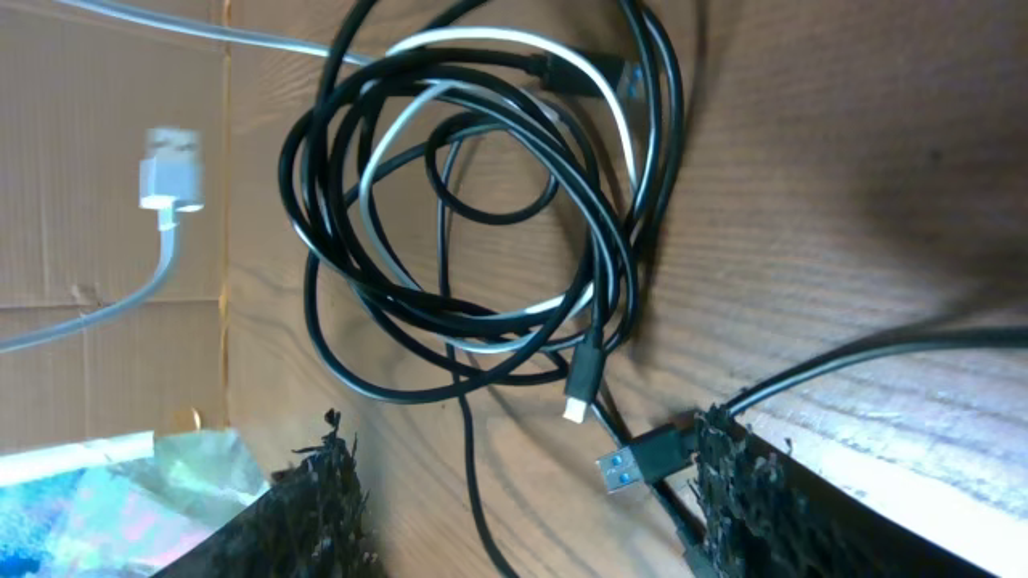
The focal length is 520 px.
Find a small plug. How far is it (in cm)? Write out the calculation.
Location: (587, 360)
Opposite edges: (573, 422), (593, 344)
Apparent size = sqrt((593 - 573)^2 + (422 - 344)^2) = 81 px
Physical size: about 2.9 cm
Distance = focal length * physical size / apparent size = 520 * 2.9 / 81 = 18.6 cm
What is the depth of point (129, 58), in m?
0.71
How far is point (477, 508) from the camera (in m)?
0.28
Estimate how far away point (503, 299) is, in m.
0.26
